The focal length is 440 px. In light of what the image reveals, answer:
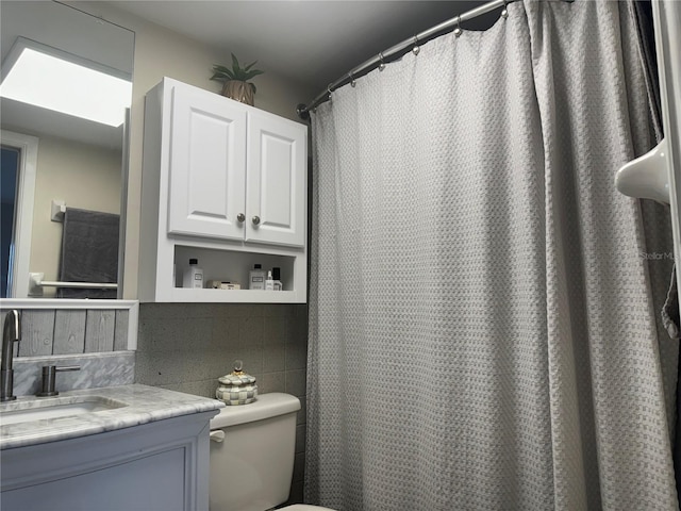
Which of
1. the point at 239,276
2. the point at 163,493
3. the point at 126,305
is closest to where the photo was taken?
the point at 163,493

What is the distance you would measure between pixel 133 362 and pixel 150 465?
60 centimetres

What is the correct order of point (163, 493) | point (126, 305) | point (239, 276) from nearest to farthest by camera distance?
1. point (163, 493)
2. point (126, 305)
3. point (239, 276)

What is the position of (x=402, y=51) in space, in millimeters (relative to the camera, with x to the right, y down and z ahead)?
(267, -874, 1895)

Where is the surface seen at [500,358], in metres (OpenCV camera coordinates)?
(0.49, 0.31, 1.35)

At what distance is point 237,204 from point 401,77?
81cm

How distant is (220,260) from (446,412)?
1080mm

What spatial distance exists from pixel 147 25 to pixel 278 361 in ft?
5.01

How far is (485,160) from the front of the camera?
1.41 m

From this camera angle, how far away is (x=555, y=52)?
4.31ft

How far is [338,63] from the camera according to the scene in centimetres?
213

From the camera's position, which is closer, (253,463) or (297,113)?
(253,463)

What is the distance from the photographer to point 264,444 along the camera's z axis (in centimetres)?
168

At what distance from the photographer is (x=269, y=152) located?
1.86m

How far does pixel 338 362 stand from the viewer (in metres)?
1.88

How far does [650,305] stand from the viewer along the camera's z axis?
3.54 feet

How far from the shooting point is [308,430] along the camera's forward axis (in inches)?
78.1

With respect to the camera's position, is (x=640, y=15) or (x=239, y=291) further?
(x=239, y=291)

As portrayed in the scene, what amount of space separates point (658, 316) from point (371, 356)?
929 millimetres

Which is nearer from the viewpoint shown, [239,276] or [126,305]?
[126,305]

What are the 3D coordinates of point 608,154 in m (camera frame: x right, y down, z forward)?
(0.73, -0.27, 1.20)

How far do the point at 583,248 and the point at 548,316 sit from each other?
22 cm

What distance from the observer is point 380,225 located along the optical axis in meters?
1.73
